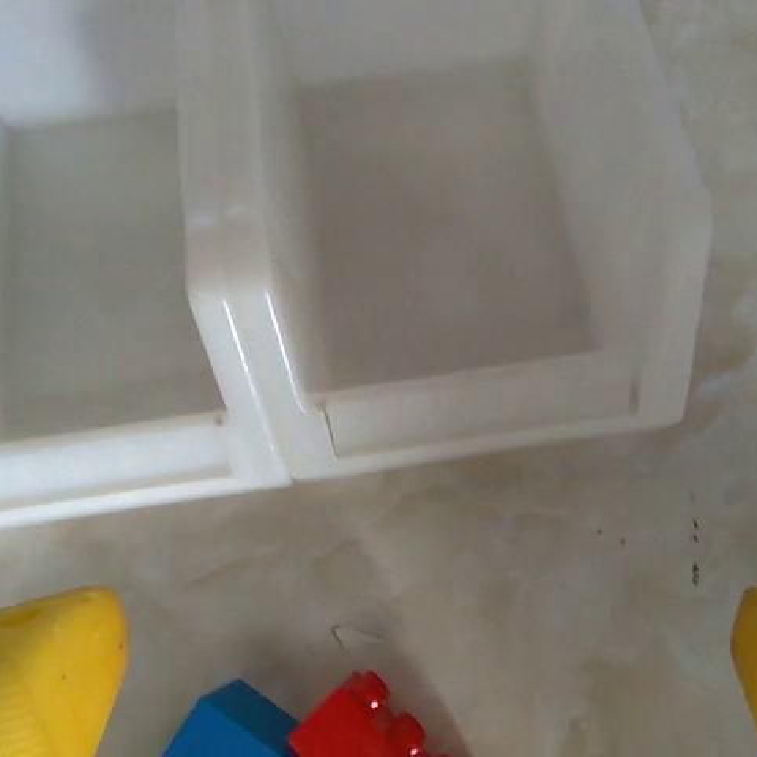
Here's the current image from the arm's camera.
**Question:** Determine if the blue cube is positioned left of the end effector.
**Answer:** Yes.

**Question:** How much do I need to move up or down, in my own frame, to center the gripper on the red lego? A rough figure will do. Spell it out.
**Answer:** Down by eight centimetres.

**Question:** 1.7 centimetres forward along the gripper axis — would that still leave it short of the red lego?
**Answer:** Yes.

